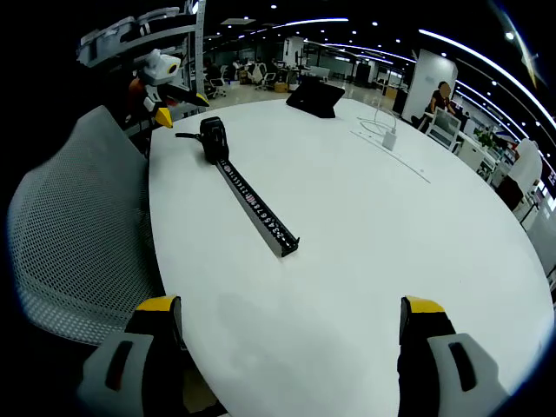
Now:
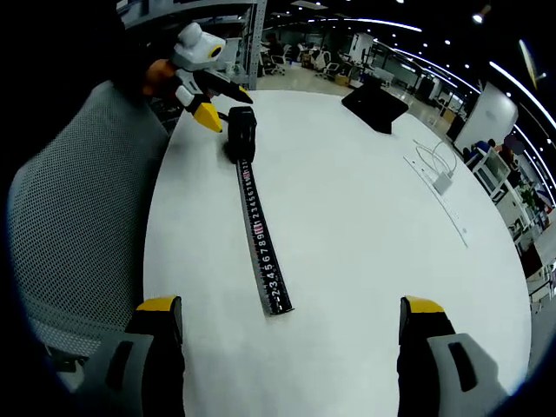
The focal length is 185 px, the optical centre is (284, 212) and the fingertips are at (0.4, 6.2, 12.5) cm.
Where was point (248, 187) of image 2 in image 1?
[232, 175]
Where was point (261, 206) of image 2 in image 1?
[251, 188]
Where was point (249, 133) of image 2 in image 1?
[222, 135]
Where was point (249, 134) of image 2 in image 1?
[222, 136]
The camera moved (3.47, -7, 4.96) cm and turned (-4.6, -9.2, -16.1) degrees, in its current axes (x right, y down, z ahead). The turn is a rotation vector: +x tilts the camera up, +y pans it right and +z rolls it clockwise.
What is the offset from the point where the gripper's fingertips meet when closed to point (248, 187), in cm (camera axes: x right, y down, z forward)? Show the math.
Same point in image 1: (232, 175)
Lens distortion: too large to triangulate
Depth ≈ 26.2 cm
Right of the camera ≈ -5.2 cm
Down from the camera ≈ -3.7 cm
From the fingertips = (right, down, depth) - fingertips = (-5.2, -3.7, 26.2) - (0.4, 6.2, 12.5) = (-5.6, -9.9, 13.7) cm
Would closing now pinch that exact spot? no
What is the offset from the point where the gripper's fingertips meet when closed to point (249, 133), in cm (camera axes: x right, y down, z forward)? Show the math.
Same point in image 1: (222, 135)
Lens distortion: too large to triangulate
Depth ≈ 26.9 cm
Right of the camera ≈ -5.6 cm
Down from the camera ≈ -12.6 cm
From the fingertips = (right, down, depth) - fingertips = (-5.6, -12.6, 26.9) - (0.4, 6.2, 12.5) = (-6.0, -18.8, 14.4) cm
Would closing now pinch that exact spot? no
